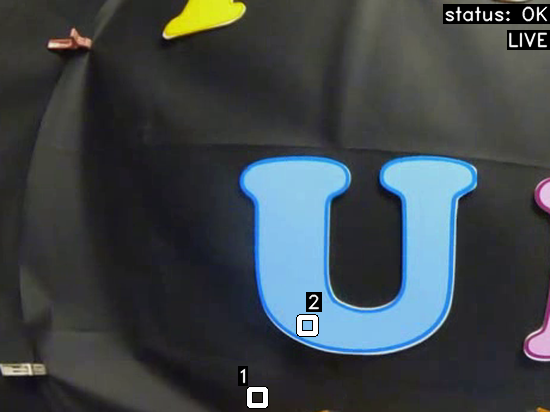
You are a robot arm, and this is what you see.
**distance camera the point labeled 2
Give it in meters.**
0.527

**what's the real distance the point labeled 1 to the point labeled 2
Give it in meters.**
0.211

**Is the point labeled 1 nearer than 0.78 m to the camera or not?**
yes

